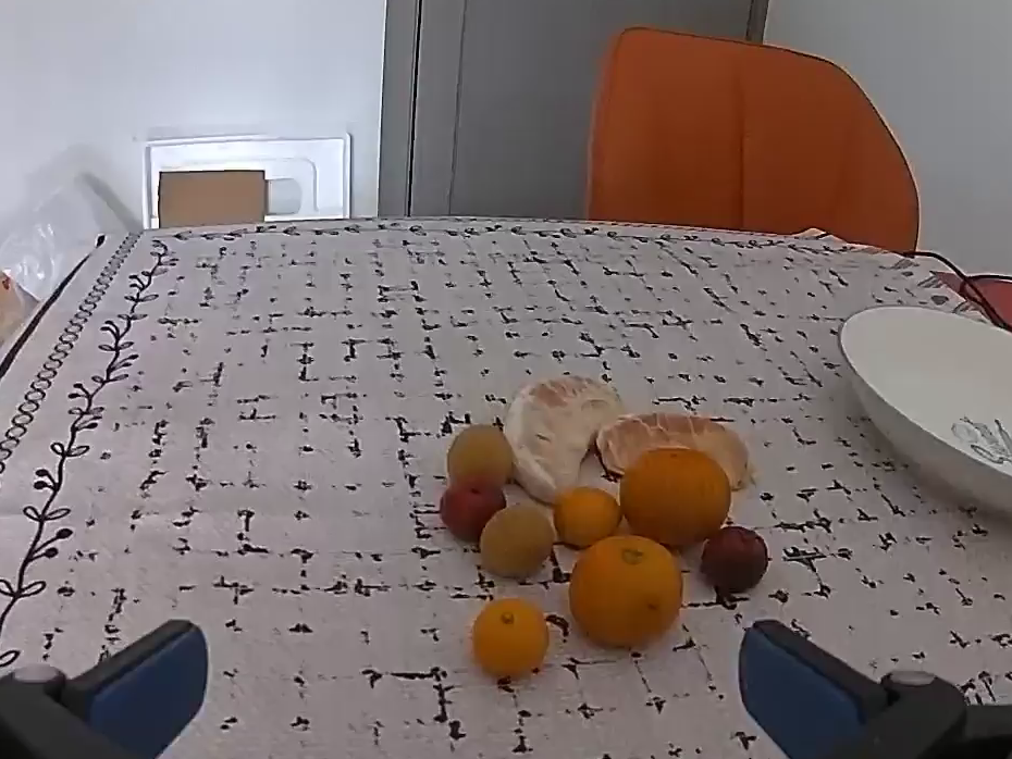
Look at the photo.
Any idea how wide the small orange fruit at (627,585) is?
3.7cm
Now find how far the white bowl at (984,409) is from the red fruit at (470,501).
33.7cm
